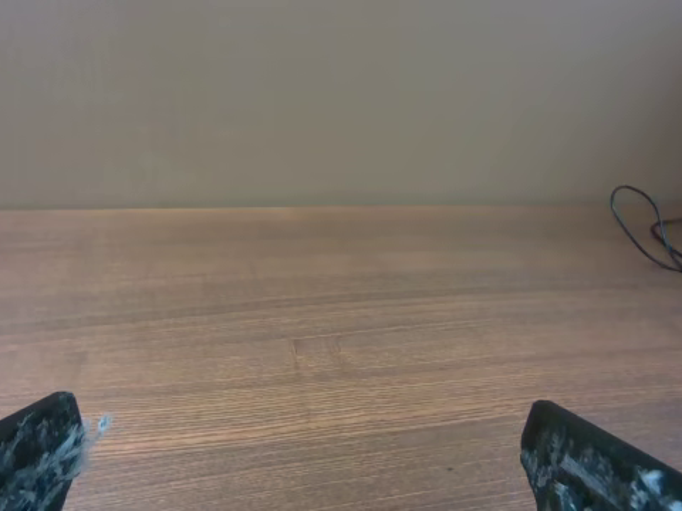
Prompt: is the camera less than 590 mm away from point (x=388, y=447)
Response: Yes.

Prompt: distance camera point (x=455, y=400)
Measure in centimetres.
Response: 34.9 cm.

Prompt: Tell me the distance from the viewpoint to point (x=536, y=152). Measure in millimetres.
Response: 706 mm.

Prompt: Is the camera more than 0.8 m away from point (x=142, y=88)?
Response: No.

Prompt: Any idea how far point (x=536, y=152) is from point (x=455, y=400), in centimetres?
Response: 48.9 cm.

